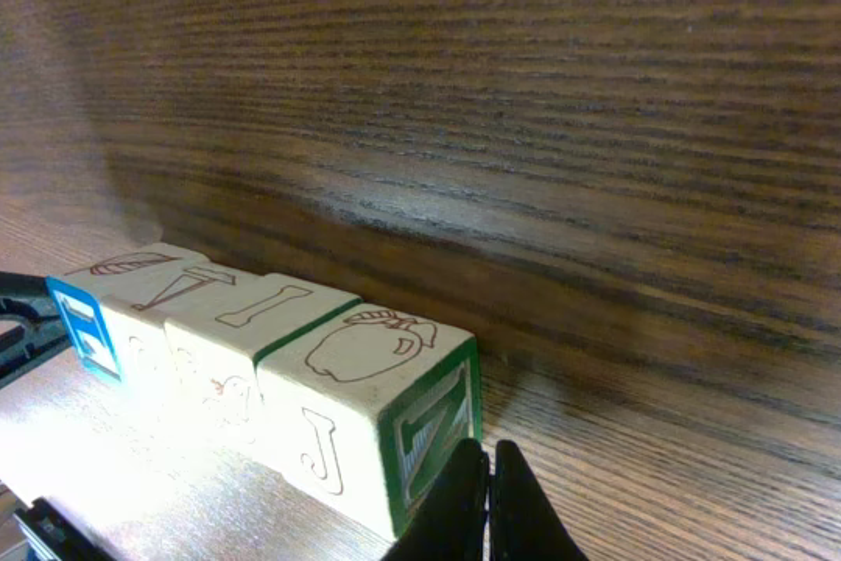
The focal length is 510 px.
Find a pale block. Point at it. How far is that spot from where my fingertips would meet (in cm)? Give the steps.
Where the fingertips would meet: pixel (483, 464), depth ≈ 9.5 cm
Pale block: pixel (369, 384), depth ≈ 8.5 cm
Ahead = object depth − fingertip depth = 8.5 − 9.5 = -1.0 cm
Right of the fingertips ≈ -1.9 cm
Down from the fingertips ≈ -1.7 cm
Straight-line distance = √(ahead² + right² + down²) = √((-1.0)² + (-1.9)² + (-1.7)²) = 2.7 cm
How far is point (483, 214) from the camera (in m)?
0.091
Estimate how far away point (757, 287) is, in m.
0.071
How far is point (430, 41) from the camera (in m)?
0.084
